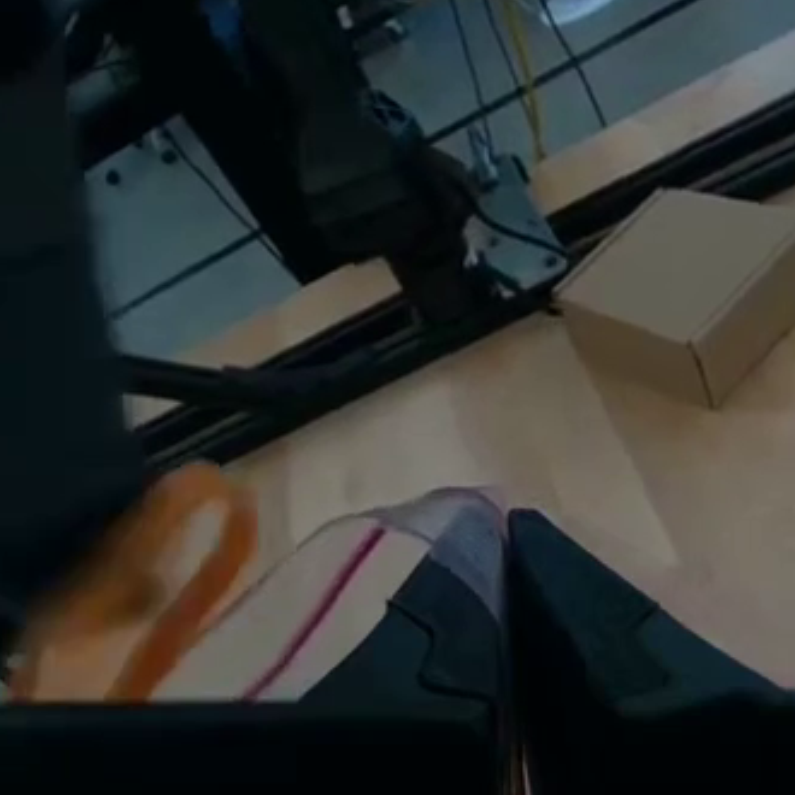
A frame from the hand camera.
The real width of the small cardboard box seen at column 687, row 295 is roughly 12 cm.
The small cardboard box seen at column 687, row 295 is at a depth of 42 cm.
